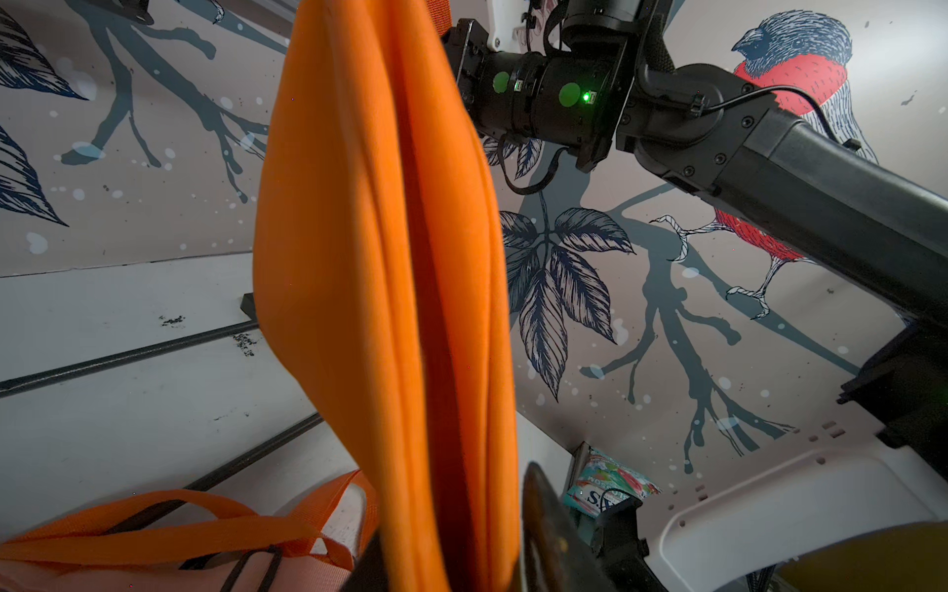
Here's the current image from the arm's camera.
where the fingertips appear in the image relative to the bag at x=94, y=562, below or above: above
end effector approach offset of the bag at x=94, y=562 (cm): 6.2
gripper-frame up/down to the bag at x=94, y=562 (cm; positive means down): 17.2
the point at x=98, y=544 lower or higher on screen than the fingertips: lower
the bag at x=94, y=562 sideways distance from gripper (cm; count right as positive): -26.0
